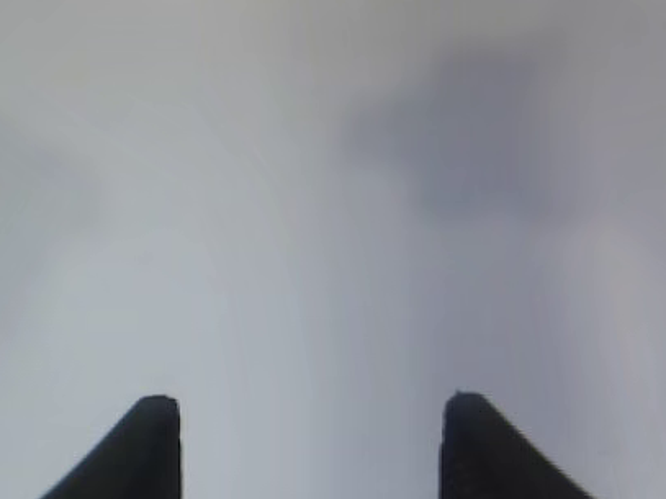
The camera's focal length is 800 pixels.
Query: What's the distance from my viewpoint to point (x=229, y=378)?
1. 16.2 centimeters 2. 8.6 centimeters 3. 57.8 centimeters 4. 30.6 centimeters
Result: 4
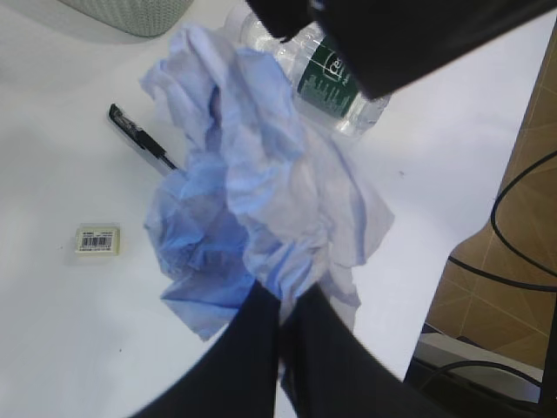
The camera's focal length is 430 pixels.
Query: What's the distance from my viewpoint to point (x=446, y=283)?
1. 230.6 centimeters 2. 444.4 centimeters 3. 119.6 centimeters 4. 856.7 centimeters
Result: 3
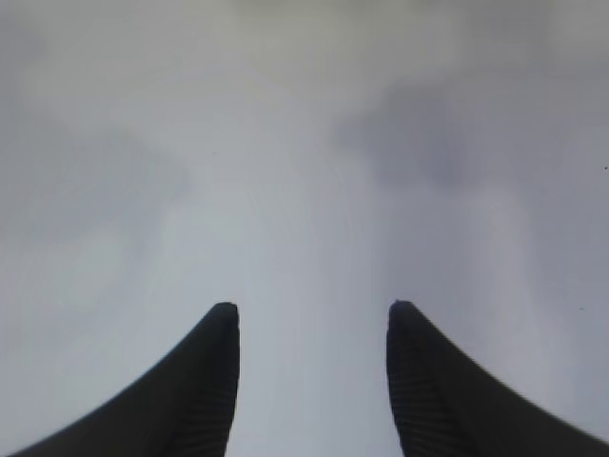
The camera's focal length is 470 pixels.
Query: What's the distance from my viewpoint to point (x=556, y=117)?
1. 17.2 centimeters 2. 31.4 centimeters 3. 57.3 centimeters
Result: 2
